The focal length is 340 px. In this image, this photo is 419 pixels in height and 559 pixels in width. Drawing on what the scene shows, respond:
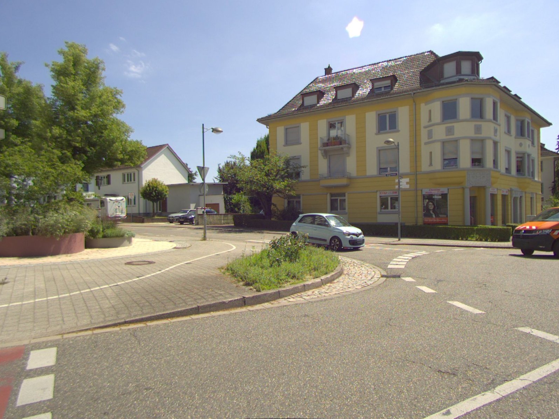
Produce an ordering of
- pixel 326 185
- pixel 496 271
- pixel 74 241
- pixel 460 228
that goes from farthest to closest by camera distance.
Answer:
pixel 326 185
pixel 460 228
pixel 74 241
pixel 496 271

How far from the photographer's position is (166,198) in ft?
144

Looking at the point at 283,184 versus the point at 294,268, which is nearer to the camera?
the point at 294,268

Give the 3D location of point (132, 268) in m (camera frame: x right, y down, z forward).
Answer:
(-3.40, 1.32, 7.98)

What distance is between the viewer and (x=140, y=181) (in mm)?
45015

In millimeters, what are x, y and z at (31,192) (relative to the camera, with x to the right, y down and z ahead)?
(-7604, -513, 10646)

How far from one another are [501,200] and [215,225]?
25.4 meters

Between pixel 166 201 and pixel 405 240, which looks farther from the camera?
pixel 166 201

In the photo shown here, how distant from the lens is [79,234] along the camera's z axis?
11.6 m

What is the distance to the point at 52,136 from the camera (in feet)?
74.3

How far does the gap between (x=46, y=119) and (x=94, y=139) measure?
115 inches

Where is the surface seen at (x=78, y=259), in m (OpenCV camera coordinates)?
(-5.40, 1.29, 9.29)

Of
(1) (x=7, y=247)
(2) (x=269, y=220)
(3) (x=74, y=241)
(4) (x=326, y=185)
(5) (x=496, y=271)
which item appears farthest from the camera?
(4) (x=326, y=185)

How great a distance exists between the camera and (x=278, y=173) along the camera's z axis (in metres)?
32.3

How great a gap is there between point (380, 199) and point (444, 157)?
22.8 ft

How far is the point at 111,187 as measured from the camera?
158ft

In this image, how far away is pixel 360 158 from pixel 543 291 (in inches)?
958

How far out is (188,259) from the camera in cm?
956

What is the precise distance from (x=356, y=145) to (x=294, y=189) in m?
7.13

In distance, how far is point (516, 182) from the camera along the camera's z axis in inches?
1271

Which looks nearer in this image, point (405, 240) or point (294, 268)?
point (294, 268)

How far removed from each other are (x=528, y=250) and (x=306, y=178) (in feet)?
68.2

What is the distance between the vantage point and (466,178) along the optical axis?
25.7m
